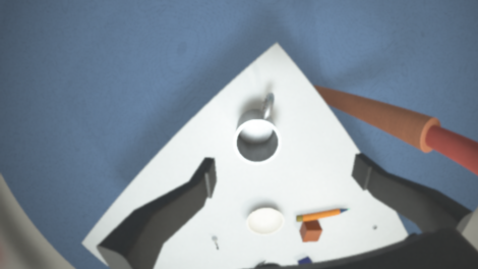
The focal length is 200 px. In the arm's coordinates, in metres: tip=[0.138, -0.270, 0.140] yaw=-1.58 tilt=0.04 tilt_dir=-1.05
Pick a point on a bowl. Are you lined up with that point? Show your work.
Bowl: pixel (264, 221)
Spot straight below the gripper: (265, 113)
Gap right in the image ≈ 0.009 m
Gap up in the image ≈ -0.255 m
Image right, in the arm's axes = (cos(yaw), sin(yaw)) = (cos(-1.58), sin(-1.58)) = (-0.009, -1.000)
Image up, in the arm's axes = (-sin(yaw), cos(yaw)) = (1.000, -0.009)
Move = gap right * image right + gap up * image up = 0.009 * (-0.009, -1.000) + (-0.255) * (1.000, -0.009) = (-0.255, -0.007) m
Goal = tip + move = (0.138, -0.270) + (-0.255, -0.007) = (-0.117, -0.277) m
Length of the move = sqrt((-0.255)^2 + (-0.007)^2) = 0.255 m
Lined up (within 0.02 m)? 0.255 >= 0.02, so no
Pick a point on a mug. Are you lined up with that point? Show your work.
Mug: pixel (257, 135)
Spot straight below the gripper: (265, 113)
Gap right in the image ≈ -0.008 m
Gap up in the image ≈ -0.053 m
Image right, in the arm's axes = (cos(yaw), sin(yaw)) = (cos(-1.58), sin(-1.58)) = (-0.009, -1.000)
Image up, in the arm's axes = (-sin(yaw), cos(yaw)) = (1.000, -0.009)
Move = gap right * image right + gap up * image up = -0.008 * (-0.009, -1.000) + (-0.053) * (1.000, -0.009) = (-0.053, 0.008) m
Goal = tip + move = (0.138, -0.270) + (-0.053, 0.008) = (0.085, -0.262) m
Length of the move = sqrt((-0.053)^2 + 0.008^2) = 0.054 m
Lined up (within 0.02 m)? 0.054 >= 0.02, so no
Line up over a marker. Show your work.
Marker: pixel (319, 214)
Spot straight below the gripper: (265, 113)
Gap right in the image ≈ 0.129 m
Gap up in the image ≈ -0.239 m
Image right, in the arm's axes = (cos(yaw), sin(yaw)) = (cos(-1.58), sin(-1.58)) = (-0.009, -1.000)
Image up, in the arm's axes = (-sin(yaw), cos(yaw)) = (1.000, -0.009)
Move = gap right * image right + gap up * image up = 0.129 * (-0.009, -1.000) + (-0.239) * (1.000, -0.009) = (-0.240, -0.127) m
Goal = tip + move = (0.138, -0.270) + (-0.240, -0.127) = (-0.102, -0.397) m
Length of the move = sqrt((-0.240)^2 + (-0.127)^2) = 0.272 m
Already lined up (within 0.02 m)? 0.272 >= 0.02, so no
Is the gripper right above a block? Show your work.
Block: pixel (310, 230)
Spot straight below the gripper: (265, 113)
Gap right in the image ≈ 0.104 m
Gap up in the image ≈ -0.263 m
Image right, in the arm's axes = (cos(yaw), sin(yaw)) = (cos(-1.58), sin(-1.58)) = (-0.009, -1.000)
Image up, in the arm's axes = (-sin(yaw), cos(yaw)) = (1.000, -0.009)
Move = gap right * image right + gap up * image up = 0.104 * (-0.009, -1.000) + (-0.263) * (1.000, -0.009) = (-0.264, -0.102) m
Goal = tip + move = (0.138, -0.270) + (-0.264, -0.102) = (-0.126, -0.372) m
Length of the move = sqrt((-0.264)^2 + (-0.102)^2) = 0.283 m
Lined up (within 0.02 m)? 0.283 >= 0.02, so no
